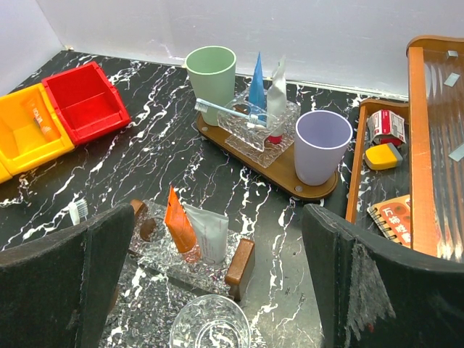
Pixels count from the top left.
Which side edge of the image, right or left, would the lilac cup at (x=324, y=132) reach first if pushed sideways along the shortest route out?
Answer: right
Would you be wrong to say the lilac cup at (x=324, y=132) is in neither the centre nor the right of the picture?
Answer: yes
